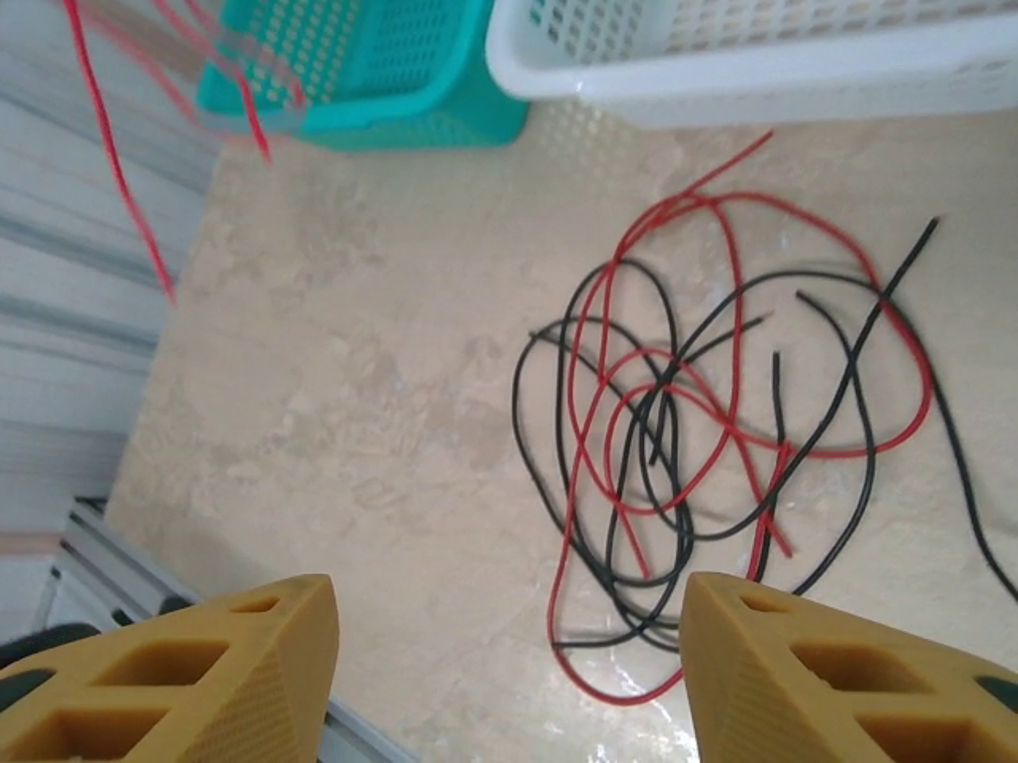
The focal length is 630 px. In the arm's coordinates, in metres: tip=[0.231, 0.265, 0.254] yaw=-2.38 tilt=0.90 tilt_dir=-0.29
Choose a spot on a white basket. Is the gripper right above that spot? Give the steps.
White basket: pixel (656, 62)
Where the gripper would land: (787, 573)
Gap right in the picture: about -0.008 m
Gap up in the picture: about 0.203 m
Picture right, in the arm's axes = (cos(yaw), sin(yaw)) = (cos(-2.38), sin(-2.38)) = (-0.724, -0.690)
Picture up, in the arm's axes = (-sin(yaw), cos(yaw)) = (0.690, -0.724)
Move = gap right * picture right + gap up * picture up = -0.008 * (-0.724, -0.690) + 0.203 * (0.690, -0.724) = (0.146, -0.141) m
Target = tip + move = (0.231, 0.265) + (0.146, -0.141) = (0.377, 0.124) m
Distance to move = sqrt(0.146^2 + (-0.141)^2) = 0.203 m
Lined up (within 0.02 m)? 0.203 >= 0.02, so no
